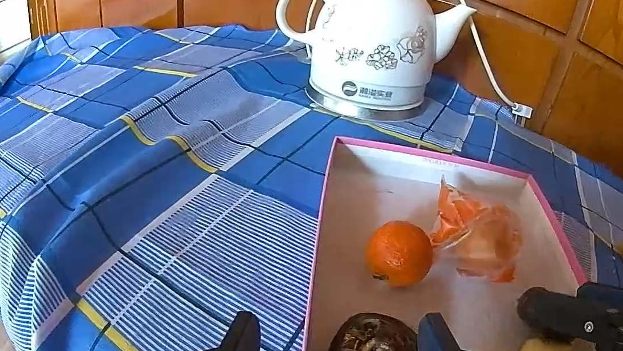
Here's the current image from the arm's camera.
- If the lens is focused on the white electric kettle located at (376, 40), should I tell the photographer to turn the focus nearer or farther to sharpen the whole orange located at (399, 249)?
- Nearer
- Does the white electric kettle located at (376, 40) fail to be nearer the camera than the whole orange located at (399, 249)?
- Yes
